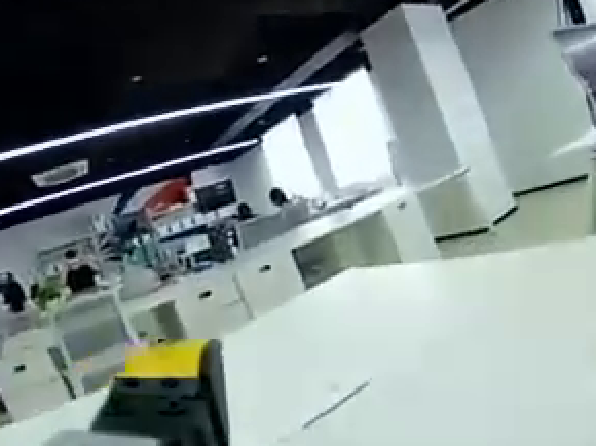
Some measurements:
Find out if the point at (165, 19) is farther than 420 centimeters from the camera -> nope
